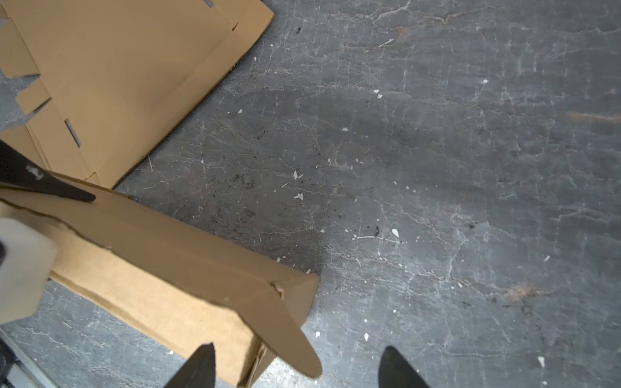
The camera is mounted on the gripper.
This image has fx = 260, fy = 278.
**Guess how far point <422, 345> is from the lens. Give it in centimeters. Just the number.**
25.9

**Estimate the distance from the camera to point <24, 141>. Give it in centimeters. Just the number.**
39.3

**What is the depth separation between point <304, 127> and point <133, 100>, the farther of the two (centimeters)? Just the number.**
5.5

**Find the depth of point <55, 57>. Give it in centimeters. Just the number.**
42.3

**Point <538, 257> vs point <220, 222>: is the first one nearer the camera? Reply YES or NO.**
YES

